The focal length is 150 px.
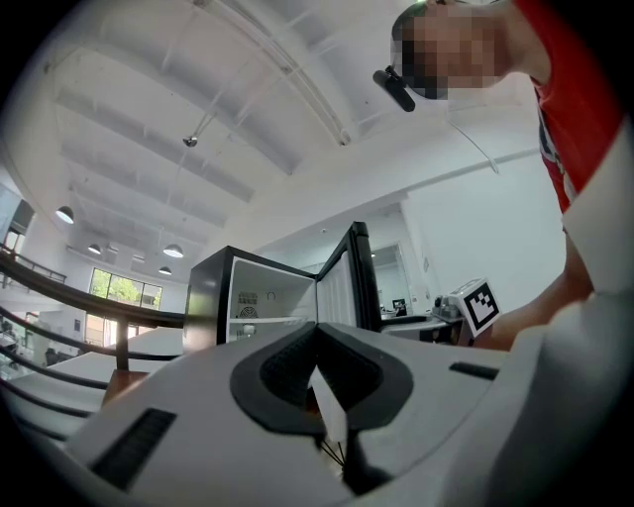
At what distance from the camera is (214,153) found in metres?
2.343

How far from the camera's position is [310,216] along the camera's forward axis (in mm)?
2134

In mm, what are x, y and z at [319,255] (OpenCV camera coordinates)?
(78, 115, 4517)

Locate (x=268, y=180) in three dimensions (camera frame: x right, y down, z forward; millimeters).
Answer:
(-1116, -1670, 3203)

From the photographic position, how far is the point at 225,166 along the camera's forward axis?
8.817 ft

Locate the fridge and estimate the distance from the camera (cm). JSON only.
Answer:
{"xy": [252, 296], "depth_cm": 59.0}

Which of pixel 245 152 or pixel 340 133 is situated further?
pixel 245 152

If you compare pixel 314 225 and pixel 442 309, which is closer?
pixel 442 309

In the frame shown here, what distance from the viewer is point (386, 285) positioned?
576.3 cm

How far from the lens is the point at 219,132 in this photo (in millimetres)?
1946

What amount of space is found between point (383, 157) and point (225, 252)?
2.131 meters

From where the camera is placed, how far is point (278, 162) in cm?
260.2

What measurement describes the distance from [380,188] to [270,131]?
2092mm

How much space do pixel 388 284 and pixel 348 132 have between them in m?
5.551

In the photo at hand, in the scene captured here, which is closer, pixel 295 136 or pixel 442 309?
pixel 442 309

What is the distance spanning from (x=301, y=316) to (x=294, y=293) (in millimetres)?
110

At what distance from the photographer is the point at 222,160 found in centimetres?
253.8

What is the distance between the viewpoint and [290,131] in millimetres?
2117
